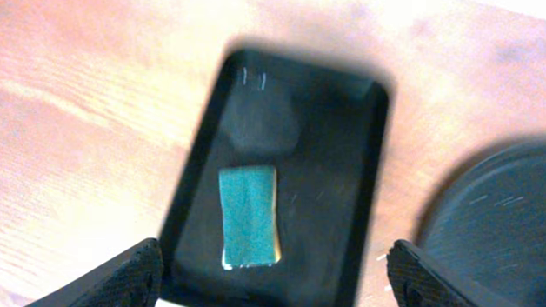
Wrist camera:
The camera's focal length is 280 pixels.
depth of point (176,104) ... 0.35 meters
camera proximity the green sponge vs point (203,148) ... the green sponge
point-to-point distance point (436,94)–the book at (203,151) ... not in the image
